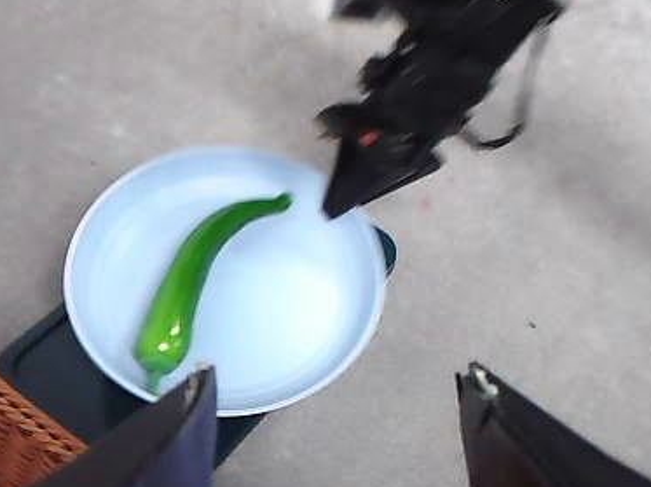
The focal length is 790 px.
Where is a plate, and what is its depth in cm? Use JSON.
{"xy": [290, 301], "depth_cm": 55.5}
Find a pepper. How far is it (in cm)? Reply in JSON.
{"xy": [166, 327], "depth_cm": 49.9}
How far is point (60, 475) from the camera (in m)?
0.09
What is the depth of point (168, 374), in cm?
50.7
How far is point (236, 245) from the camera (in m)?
0.58
